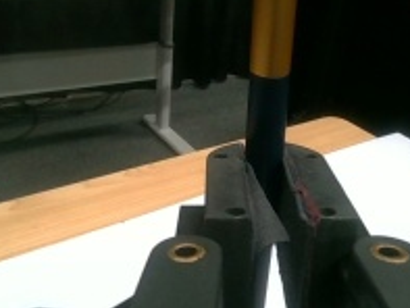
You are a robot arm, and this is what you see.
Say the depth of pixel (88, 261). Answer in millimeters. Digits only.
349
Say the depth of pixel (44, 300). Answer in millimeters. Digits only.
314
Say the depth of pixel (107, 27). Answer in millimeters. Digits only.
1676
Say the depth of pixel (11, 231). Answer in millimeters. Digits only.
397
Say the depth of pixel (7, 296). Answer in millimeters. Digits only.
315
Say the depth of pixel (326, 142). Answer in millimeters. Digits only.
590
